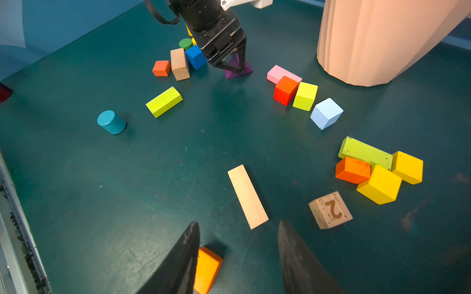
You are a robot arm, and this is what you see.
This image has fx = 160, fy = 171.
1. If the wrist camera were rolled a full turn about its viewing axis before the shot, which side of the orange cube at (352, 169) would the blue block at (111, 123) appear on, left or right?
Left.
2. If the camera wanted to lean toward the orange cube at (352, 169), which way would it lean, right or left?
Right.
